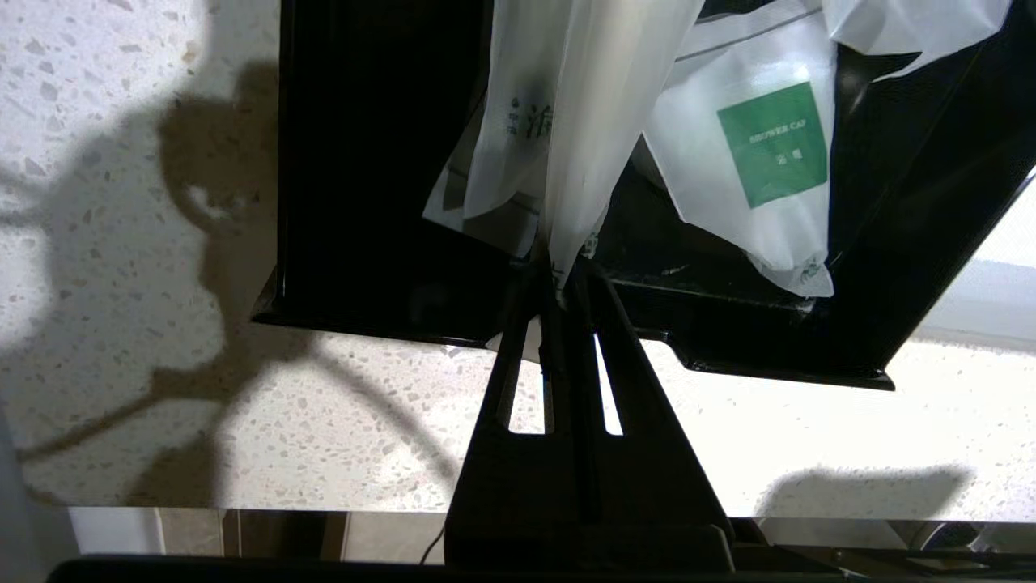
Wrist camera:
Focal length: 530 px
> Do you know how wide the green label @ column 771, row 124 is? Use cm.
Roughly 3 cm.
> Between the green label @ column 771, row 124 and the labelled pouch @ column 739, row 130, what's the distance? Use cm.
1 cm or so.
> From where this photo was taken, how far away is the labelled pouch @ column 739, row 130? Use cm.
It's about 15 cm away.
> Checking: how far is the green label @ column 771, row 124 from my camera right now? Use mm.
Depth: 145 mm.
